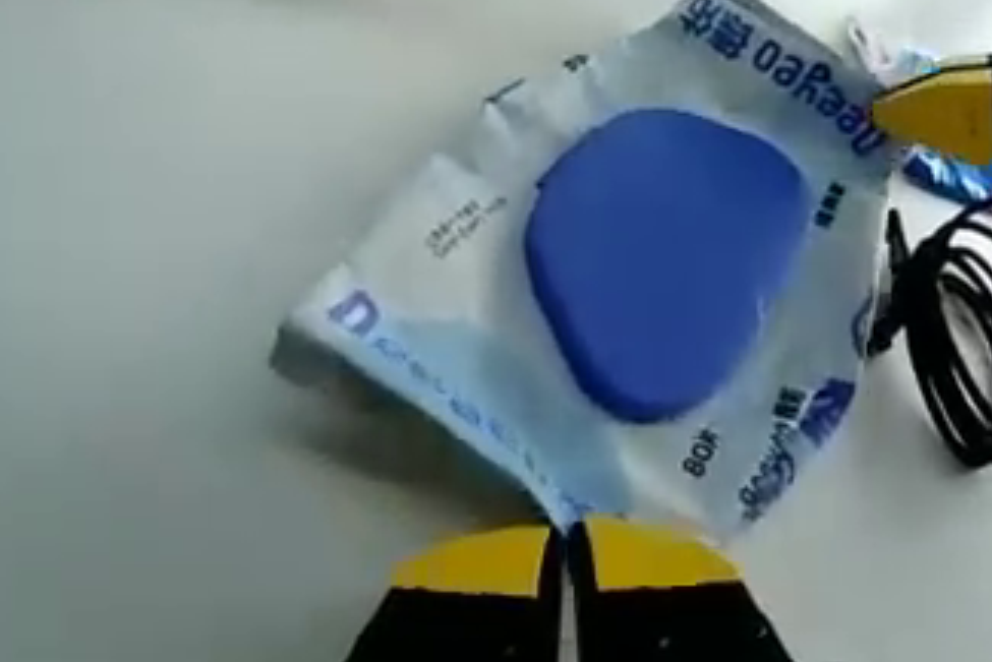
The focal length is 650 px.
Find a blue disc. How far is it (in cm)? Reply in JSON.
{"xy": [666, 221], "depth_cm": 17.7}
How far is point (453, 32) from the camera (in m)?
0.205
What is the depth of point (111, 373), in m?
0.117
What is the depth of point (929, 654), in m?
0.160
